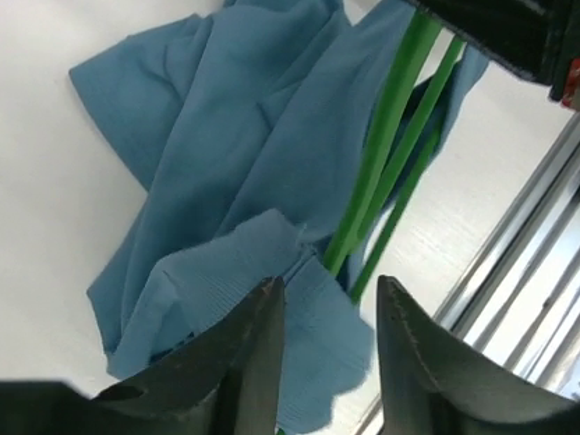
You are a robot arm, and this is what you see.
Measured in 3D, the distance from the spot at pixel (325, 60) to the spot at pixel (572, 0) is 247 millimeters.
The direct distance between the spot at pixel (243, 354) and the spot at pixel (59, 197) works out to 317 millimeters.
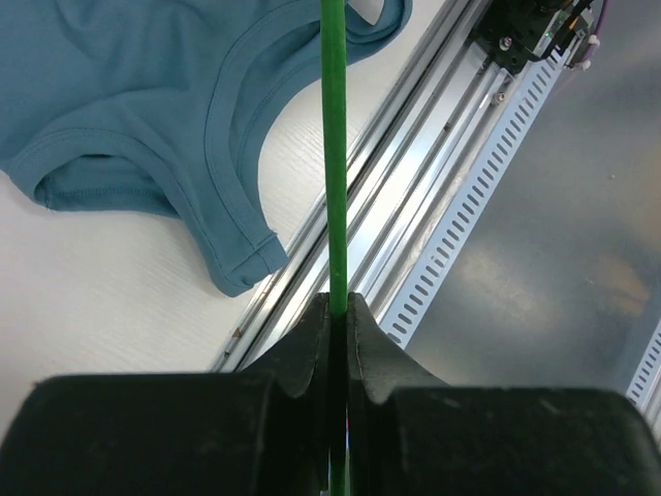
Measured in 3D, the distance from the spot at pixel (417, 37) to the spot at pixel (290, 194) is 201 millimeters.
The direct distance between the spot at pixel (84, 333) and the spot at pixel (546, 136) works out to 493 millimeters.
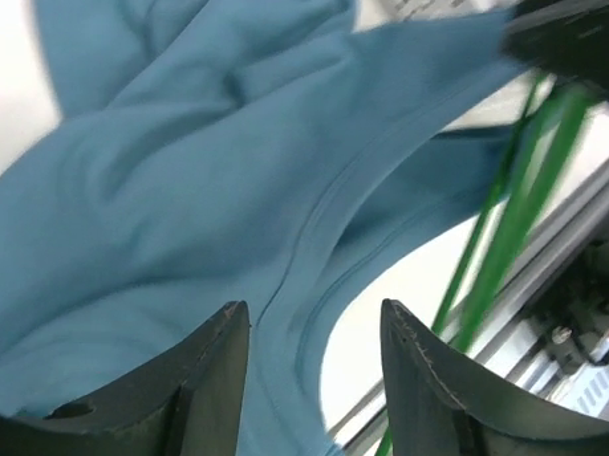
Measured in 3D, the distance from the spot at pixel (281, 202) to the spot at pixel (596, 105) is 169 millimeters.
The direct distance between the spot at pixel (577, 283) and the spot at pixel (219, 109) works out to 332 millimeters.
